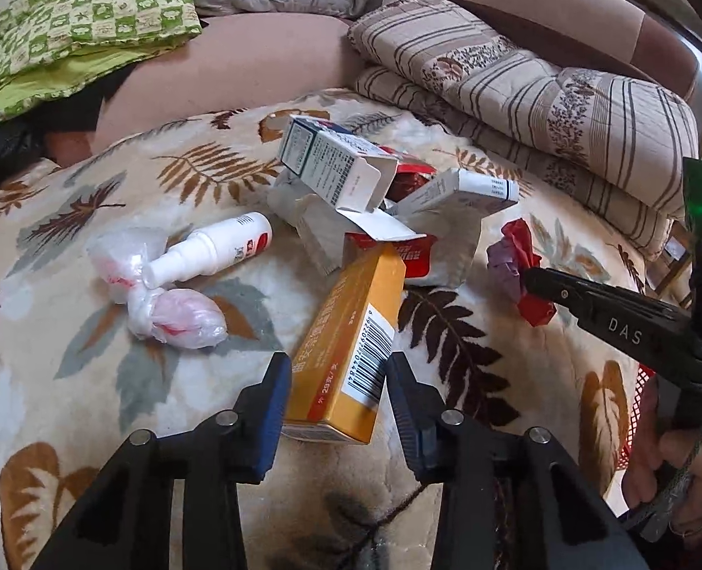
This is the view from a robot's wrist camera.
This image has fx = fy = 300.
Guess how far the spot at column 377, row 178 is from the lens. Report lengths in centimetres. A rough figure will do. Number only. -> 16
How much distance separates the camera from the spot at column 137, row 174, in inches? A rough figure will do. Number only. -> 10
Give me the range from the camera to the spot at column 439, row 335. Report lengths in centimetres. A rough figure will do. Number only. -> 18
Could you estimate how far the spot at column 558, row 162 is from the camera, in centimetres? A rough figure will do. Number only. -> 40
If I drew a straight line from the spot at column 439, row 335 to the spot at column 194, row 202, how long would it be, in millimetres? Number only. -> 228
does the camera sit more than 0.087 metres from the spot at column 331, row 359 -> yes
